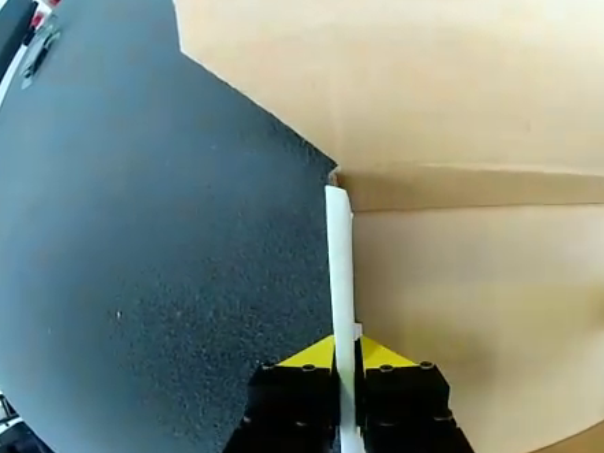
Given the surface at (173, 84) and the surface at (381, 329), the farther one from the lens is the surface at (173, 84).
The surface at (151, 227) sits 13.2 centimetres from the camera.
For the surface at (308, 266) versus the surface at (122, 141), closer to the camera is the surface at (308, 266).
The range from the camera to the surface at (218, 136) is 13.1 centimetres.
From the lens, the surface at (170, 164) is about 13.4 centimetres away.
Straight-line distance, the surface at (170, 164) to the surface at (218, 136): 2.9 centimetres.
